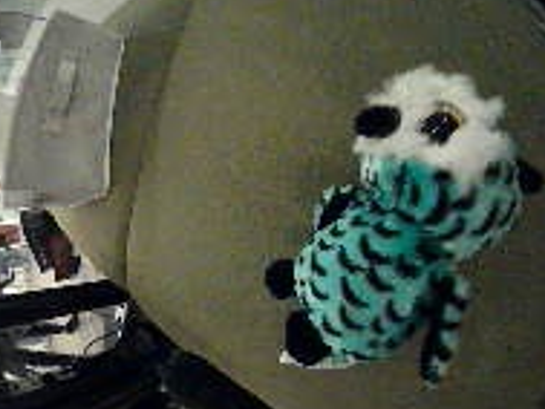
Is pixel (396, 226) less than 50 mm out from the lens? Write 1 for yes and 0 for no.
0
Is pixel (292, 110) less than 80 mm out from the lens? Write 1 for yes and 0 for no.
0
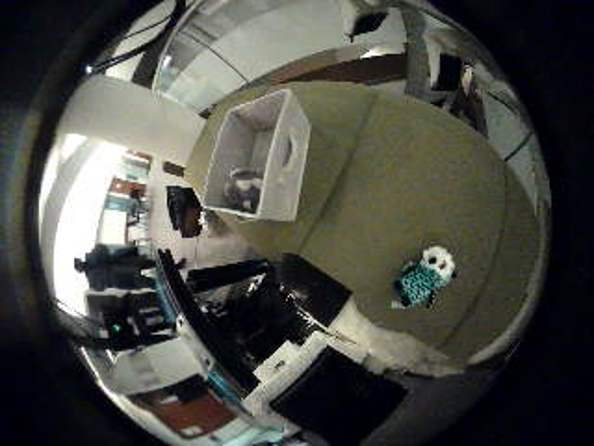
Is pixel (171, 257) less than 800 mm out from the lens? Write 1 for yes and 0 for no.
1
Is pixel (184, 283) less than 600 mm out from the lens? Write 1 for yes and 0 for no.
1
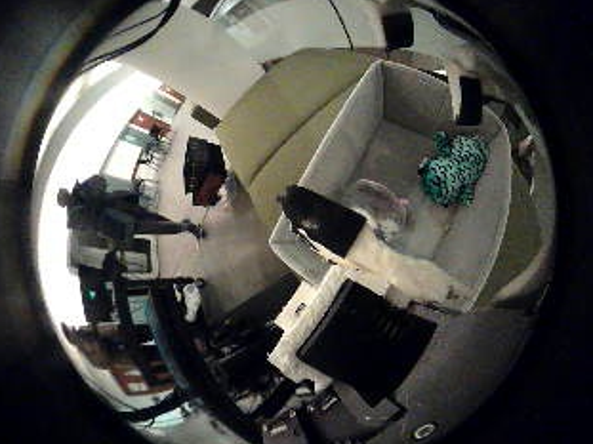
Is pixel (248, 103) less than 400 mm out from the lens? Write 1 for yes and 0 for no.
0
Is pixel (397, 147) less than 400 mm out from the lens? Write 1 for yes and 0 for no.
1
